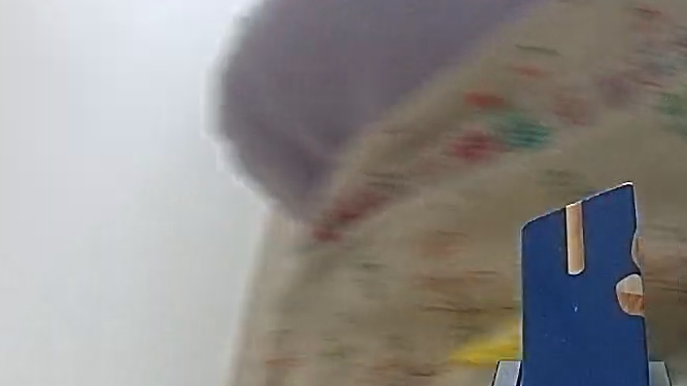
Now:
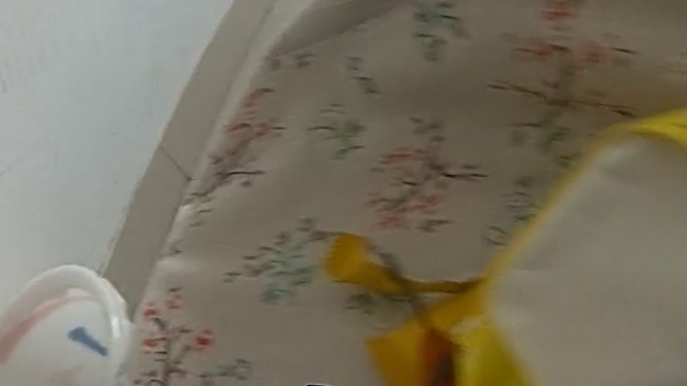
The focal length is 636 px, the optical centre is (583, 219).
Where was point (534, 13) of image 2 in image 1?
[421, 256]
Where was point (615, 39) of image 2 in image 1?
[476, 264]
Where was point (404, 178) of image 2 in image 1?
[387, 383]
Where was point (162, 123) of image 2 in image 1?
[232, 337]
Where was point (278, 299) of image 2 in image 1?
out of view
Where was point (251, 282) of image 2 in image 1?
out of view
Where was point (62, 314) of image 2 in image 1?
out of view
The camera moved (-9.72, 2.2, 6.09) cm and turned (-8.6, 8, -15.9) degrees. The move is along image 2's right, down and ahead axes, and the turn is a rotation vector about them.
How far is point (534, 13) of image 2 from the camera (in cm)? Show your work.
Match in image 1: (421, 256)
Lens distortion: too large to triangulate
Depth by eye ~ 22.4 cm
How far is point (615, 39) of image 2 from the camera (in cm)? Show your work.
Match in image 1: (476, 264)
Lens distortion: small
Corrected for the turn = (476, 264) rotated by (8.6, -8, 15.9) degrees = (387, 124)
Shift in x = 387 - 615 = -228 px
Pixels from centre = 387 - 583 = -196 px
Depth = (focal length * move right - pixels from centre * move ahead) / shift = (636 * (-9.72) - (-196) * 6.09) / (-228) = (-6181.92 - (-1193.64)) / (-228) = -4988.28 / (-228) = 21.9 cm
